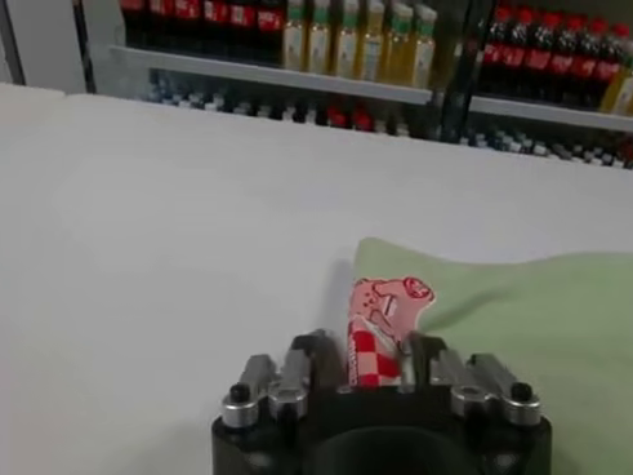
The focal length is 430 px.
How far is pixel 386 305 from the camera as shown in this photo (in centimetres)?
26.5

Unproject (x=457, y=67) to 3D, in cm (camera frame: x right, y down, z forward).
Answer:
(36.5, -43.8, 108.4)

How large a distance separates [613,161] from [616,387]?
4.563 feet

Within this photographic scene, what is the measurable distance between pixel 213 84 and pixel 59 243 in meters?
1.253

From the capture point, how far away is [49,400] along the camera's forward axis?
0.646 ft

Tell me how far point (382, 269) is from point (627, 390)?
6.39 inches

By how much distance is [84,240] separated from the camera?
300 millimetres

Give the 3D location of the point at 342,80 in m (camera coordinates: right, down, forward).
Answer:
(0.073, -0.433, 1.182)

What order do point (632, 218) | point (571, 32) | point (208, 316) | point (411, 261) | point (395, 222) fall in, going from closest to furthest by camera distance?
point (208, 316) → point (411, 261) → point (395, 222) → point (632, 218) → point (571, 32)

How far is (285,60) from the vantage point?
3.921 feet

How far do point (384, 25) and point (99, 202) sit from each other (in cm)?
107.3

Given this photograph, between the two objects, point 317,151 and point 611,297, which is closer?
point 611,297

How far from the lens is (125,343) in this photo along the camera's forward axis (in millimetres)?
229

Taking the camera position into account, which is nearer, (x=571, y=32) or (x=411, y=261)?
(x=411, y=261)

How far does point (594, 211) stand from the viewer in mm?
438

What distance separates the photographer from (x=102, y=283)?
26.6cm

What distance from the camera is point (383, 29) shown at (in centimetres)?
118.1
